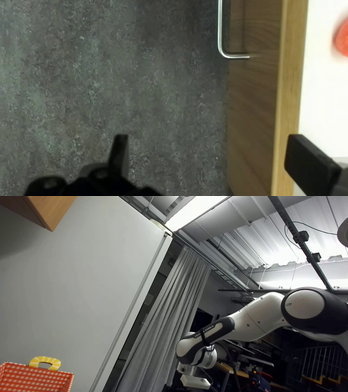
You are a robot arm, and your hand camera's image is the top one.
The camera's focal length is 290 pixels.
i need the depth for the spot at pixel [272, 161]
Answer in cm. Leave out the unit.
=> 24.4
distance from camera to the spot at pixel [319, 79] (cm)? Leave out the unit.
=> 35.5
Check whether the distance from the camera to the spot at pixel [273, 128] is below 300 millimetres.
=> Yes
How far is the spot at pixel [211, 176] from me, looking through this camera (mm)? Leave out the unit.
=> 1195
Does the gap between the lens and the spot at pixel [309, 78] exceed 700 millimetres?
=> No
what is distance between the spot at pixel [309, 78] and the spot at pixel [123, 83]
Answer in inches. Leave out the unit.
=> 31.9
